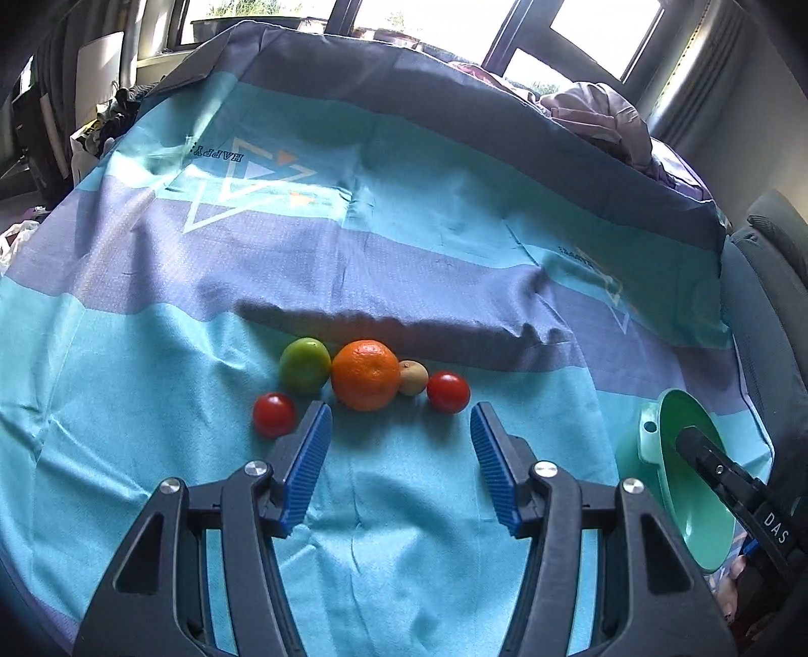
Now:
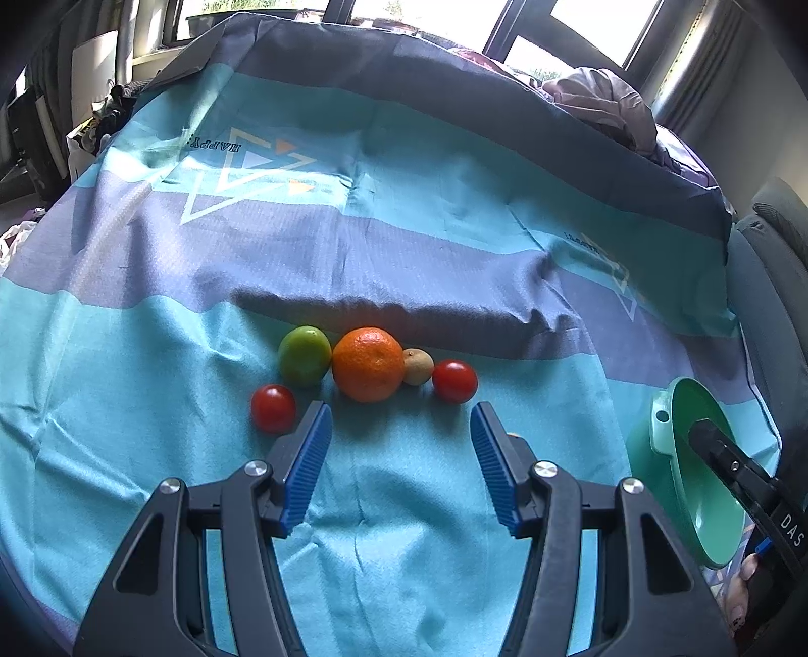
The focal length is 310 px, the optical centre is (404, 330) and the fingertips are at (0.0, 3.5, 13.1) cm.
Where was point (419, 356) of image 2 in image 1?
[414, 368]
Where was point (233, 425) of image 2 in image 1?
[235, 430]
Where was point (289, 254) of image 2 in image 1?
[290, 266]
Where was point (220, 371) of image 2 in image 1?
[224, 379]
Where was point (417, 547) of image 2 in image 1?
[411, 549]
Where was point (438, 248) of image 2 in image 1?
[434, 263]
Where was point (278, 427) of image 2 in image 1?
[279, 433]
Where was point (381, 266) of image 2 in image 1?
[379, 280]
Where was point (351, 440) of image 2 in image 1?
[348, 447]
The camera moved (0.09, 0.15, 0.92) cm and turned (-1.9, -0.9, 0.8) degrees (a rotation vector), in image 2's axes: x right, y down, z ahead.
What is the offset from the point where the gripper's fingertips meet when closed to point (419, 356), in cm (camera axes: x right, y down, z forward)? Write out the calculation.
Same point in image 1: (414, 368)
Lens distortion: small
With the camera's turn undone = (414, 368) rotated by (1.9, 0.9, -0.8) degrees = (419, 357)
Parallax in y = 357 - 356 = 1 px, too small to triangulate
Depth by eye ~ 20.3 cm
Right of the camera = (x - centre x) * depth / focal length = (419 - 404) * 20.3 / 310 = 1.0 cm
Down from the camera = (y - centre y) * depth / focal length = (356 - 330) * 20.3 / 310 = 1.7 cm
From the fingertips = (right, down, depth) - fingertips = (1.0, 1.7, 20.3) - (0.0, 3.5, 13.1) = (1.0, -1.8, 7.2) cm
Would the fingertips close on that exact spot? no
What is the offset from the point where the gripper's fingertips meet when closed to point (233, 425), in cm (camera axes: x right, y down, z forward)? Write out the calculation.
Same point in image 1: (235, 430)
Lens distortion: too large to triangulate
Depth by eye ~ 14.7 cm
Right of the camera ~ -9.5 cm
Down from the camera ~ 5.2 cm
From the fingertips = (right, down, depth) - fingertips = (-9.5, 5.2, 14.7) - (0.0, 3.5, 13.1) = (-9.5, 1.7, 1.6) cm
Would the fingertips close on that exact spot? no
